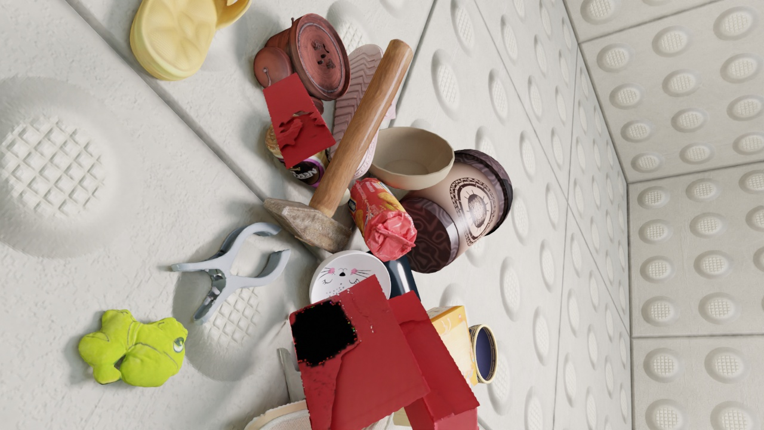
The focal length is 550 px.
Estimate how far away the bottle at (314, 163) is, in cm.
76.0
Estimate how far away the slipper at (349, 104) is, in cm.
85.9
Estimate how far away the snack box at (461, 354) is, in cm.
91.3
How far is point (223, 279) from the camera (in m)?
0.621
